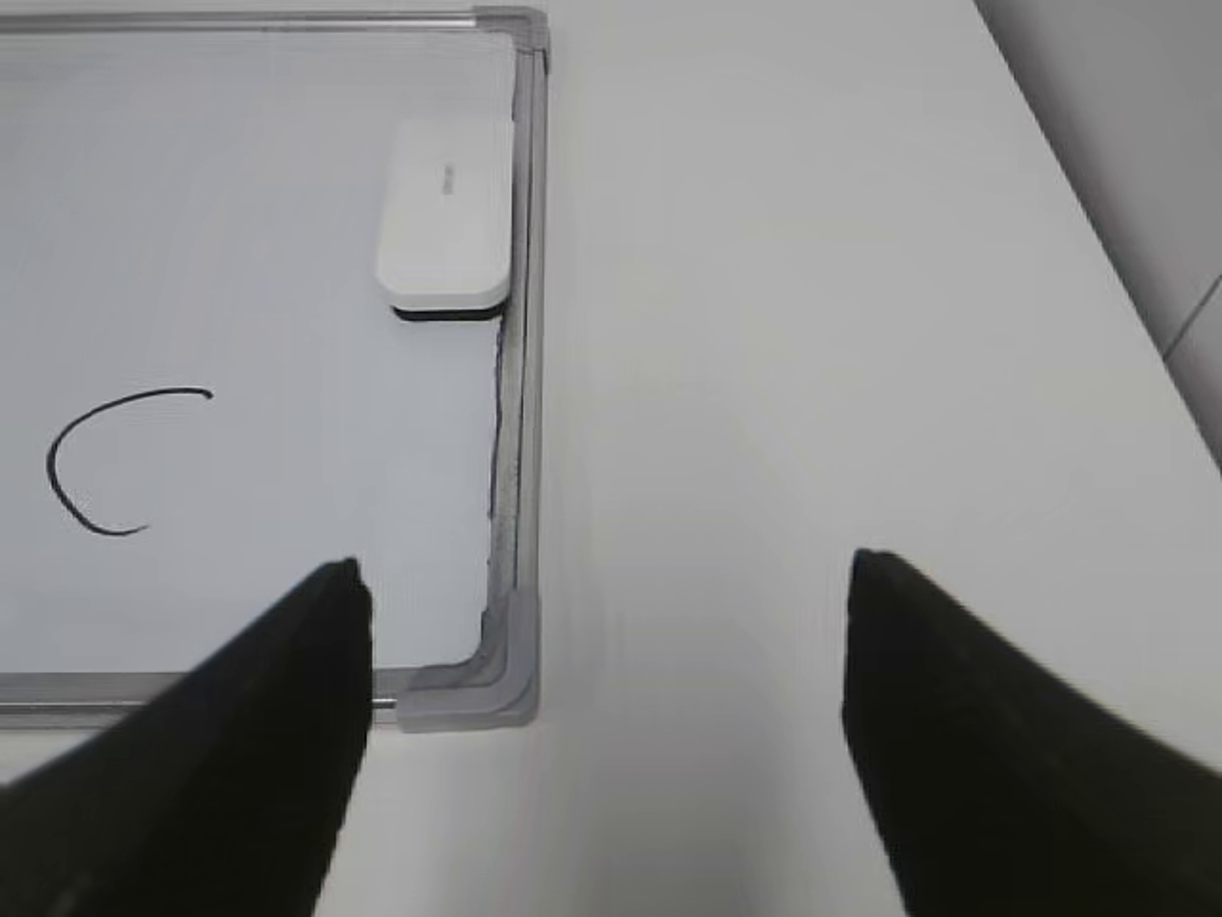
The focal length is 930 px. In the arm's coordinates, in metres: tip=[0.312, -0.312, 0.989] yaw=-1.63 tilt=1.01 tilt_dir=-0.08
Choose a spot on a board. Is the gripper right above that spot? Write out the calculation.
Board: at (231, 230)
Where the gripper would land: (574, 881)
Offset right in the picture: about -0.175 m
Offset up in the picture: about 0.302 m
Picture right, in the arm's axes = (cos(yaw), sin(yaw)) = (cos(-1.63), sin(-1.63)) = (-0.059, -0.998)
Picture up, in the arm's axes = (-sin(yaw), cos(yaw)) = (0.998, -0.059)
Move = offset right * picture right + offset up * picture up = -0.175 * (-0.059, -0.998) + 0.302 * (0.998, -0.059) = (0.312, 0.157) m
New position = tip + move = (0.312, -0.312) + (0.312, 0.157) = (0.624, -0.155) m
Distance to move = sqrt(0.312^2 + 0.157^2) = 0.349 m
Lined up (within 0.02 m)? 0.349 >= 0.02, so no
